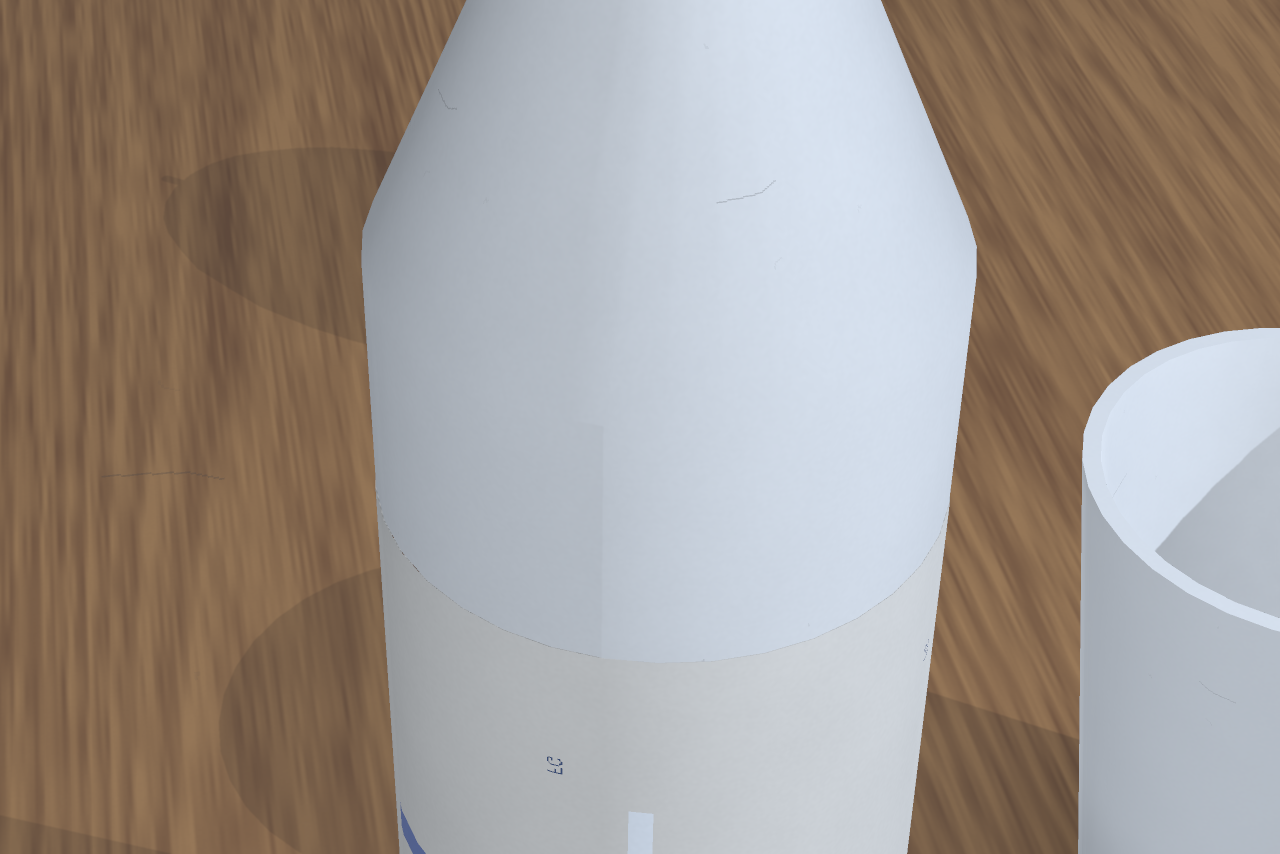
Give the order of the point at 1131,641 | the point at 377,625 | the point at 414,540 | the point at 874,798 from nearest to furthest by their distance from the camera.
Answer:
the point at 414,540 → the point at 874,798 → the point at 1131,641 → the point at 377,625

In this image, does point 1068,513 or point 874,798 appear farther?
point 1068,513

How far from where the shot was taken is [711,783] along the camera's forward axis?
31.6 cm

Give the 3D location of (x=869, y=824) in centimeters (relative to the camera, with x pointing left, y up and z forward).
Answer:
(-3.1, -5.4, 34.0)

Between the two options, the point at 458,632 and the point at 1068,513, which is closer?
the point at 458,632

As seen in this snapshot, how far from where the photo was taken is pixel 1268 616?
379 mm

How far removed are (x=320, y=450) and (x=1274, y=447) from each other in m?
0.22

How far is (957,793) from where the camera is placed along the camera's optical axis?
0.49m

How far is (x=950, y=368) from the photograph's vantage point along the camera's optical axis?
0.30 m

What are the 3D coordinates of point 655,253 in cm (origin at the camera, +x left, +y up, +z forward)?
(-0.2, 1.9, 27.5)

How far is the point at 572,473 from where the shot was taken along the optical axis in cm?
28.6

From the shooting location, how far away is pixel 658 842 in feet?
1.06

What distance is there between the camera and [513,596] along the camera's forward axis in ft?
0.99

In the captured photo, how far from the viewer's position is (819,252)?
0.28 meters

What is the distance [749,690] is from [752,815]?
2.3 centimetres

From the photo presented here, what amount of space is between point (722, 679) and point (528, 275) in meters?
0.06

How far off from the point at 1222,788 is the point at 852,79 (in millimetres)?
175

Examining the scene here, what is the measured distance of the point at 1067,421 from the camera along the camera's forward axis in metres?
0.58

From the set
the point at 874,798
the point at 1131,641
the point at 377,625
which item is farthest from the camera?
the point at 377,625

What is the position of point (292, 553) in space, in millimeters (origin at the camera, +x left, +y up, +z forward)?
(75, -27, 542)

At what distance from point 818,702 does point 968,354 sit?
0.30 meters

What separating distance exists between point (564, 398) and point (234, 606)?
263 mm

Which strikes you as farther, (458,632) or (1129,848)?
(1129,848)
